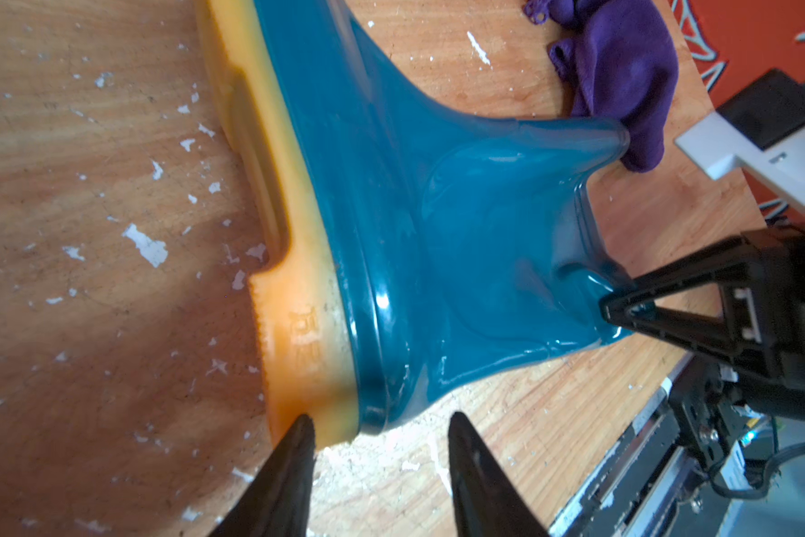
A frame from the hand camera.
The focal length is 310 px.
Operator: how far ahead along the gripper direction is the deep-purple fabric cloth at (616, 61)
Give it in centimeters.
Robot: 22.1 centimeters.
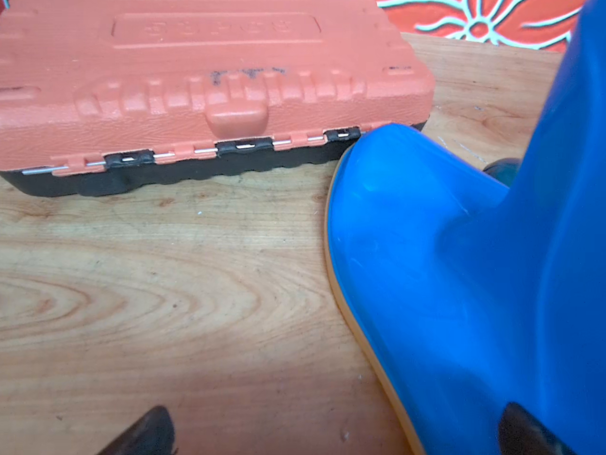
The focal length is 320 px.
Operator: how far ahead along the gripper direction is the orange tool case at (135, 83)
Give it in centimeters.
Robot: 14.5 centimeters.
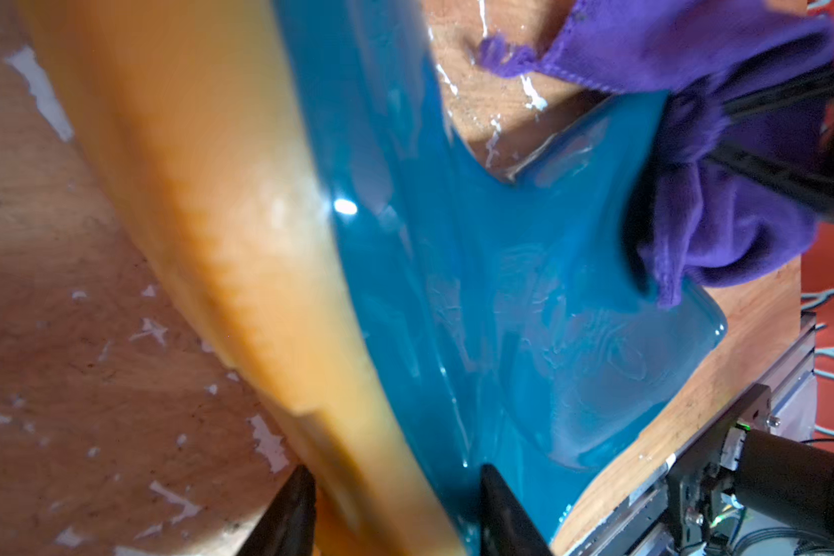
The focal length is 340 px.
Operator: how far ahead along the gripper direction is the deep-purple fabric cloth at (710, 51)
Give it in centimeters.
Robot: 10.4 centimeters.
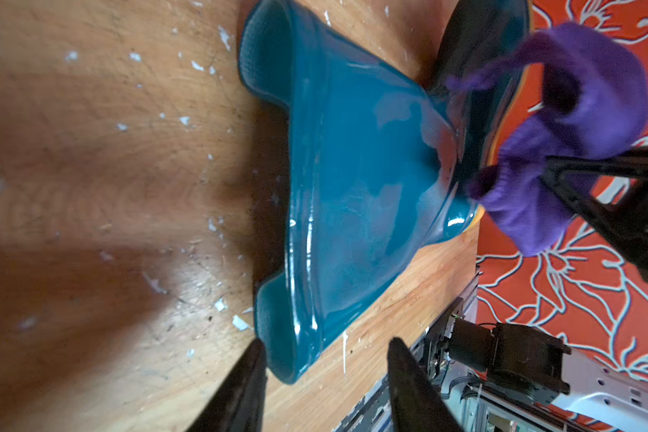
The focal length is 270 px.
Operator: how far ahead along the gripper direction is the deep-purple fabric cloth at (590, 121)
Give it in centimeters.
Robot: 9.5 centimeters.
